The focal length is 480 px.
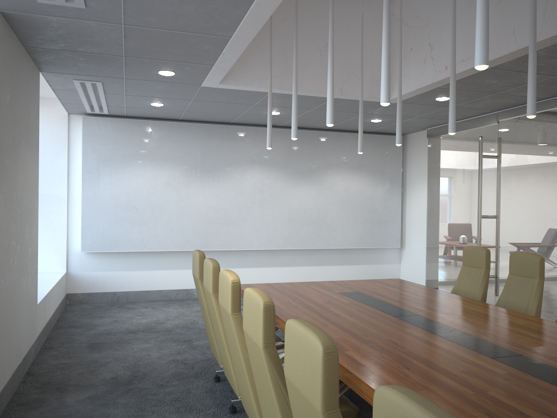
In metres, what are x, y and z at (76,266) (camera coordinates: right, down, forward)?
(-3.73, 1.07, 8.93)

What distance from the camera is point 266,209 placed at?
386 inches

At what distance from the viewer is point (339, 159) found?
10.3 metres

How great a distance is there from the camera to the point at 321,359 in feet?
5.73

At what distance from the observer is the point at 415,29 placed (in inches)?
260

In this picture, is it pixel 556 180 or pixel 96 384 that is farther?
pixel 556 180

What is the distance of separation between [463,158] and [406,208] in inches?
84.8

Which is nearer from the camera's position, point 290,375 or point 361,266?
point 290,375

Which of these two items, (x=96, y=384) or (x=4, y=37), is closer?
(x=4, y=37)

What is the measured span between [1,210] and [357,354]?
3.28m

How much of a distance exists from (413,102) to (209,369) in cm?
490

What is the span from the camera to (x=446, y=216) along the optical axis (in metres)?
9.35

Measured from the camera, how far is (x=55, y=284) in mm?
7534

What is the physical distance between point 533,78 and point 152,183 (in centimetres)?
689

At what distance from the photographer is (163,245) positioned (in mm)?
9196

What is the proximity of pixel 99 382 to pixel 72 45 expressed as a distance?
3.52 meters

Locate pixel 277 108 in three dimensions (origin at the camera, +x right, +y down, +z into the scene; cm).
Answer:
(-1, -168, 809)

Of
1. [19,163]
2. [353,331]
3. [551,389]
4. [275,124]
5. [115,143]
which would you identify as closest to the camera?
[551,389]

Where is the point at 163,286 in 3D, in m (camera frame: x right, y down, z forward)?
(-2.23, 1.51, 9.40)

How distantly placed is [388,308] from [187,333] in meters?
3.43

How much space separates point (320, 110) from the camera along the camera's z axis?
818 centimetres

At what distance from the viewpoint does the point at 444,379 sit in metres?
2.79

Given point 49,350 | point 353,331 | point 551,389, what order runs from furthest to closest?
point 49,350 → point 353,331 → point 551,389
